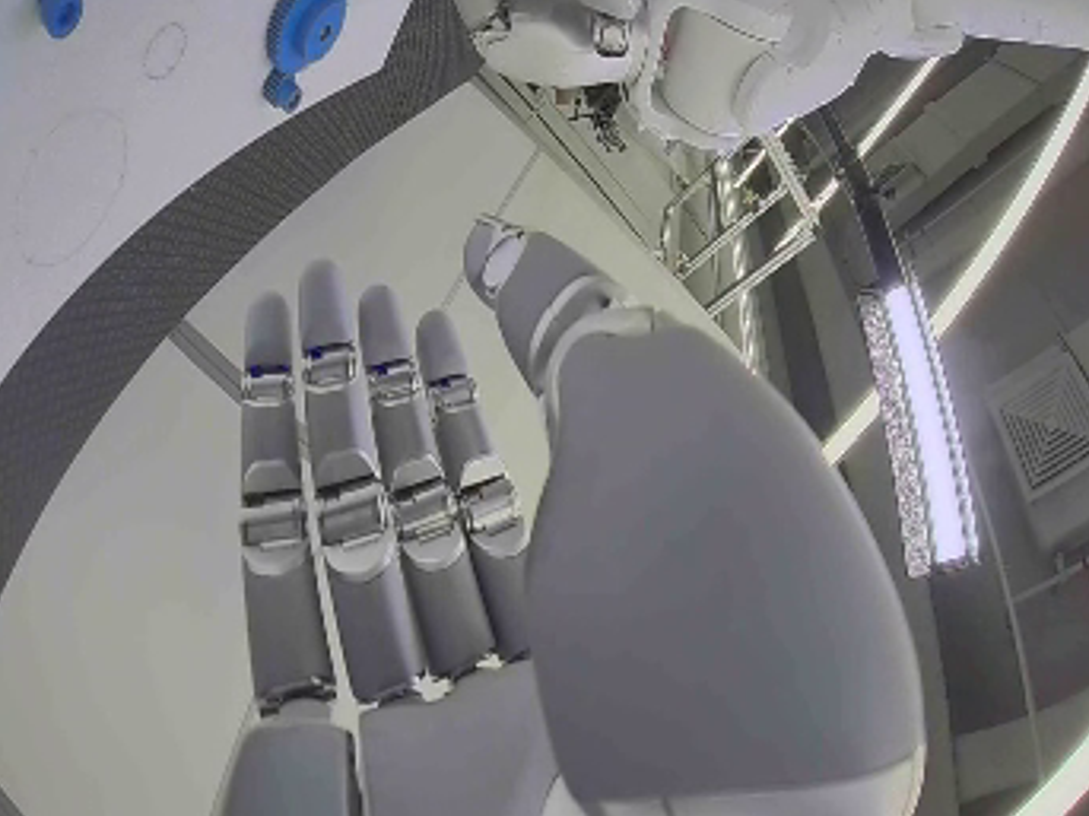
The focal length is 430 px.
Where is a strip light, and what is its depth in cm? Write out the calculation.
Position in the image: (915, 433)
Opposite edges: (895, 287), (945, 565)
Span in pixels = sqrt((945 - 895)**2 + (565 - 287)**2) = 282 px
Real span ~ 36.3 cm
Depth = focal length * real span / span in pixels = 430 * 36.3 / 282 = 55.4 cm
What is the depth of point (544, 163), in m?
1.37
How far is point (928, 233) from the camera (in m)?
2.60
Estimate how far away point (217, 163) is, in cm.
21.6
